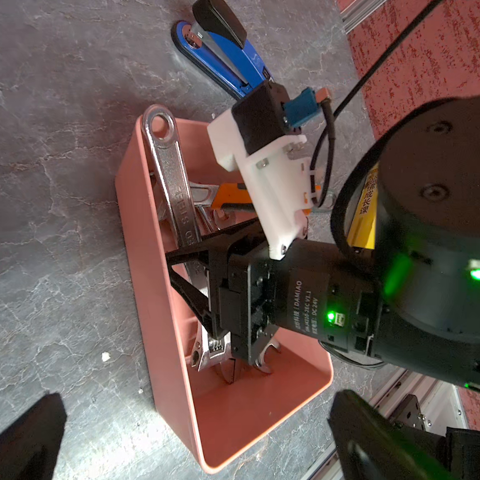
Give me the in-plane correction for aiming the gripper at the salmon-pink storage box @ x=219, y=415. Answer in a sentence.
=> The in-plane displacement between the gripper axis and the salmon-pink storage box amounts to 0.7 inches to the right and 5.4 inches down.
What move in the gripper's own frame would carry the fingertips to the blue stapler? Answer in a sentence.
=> Reaching the blue stapler means the fingers travel 0.6 inches to the right, 5.6 inches up and 13.3 inches forward.
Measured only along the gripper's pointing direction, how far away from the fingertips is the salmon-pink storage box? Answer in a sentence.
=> Moving straight along its axis, the tool tip reaches the level of the salmon-pink storage box after 3.4 inches.
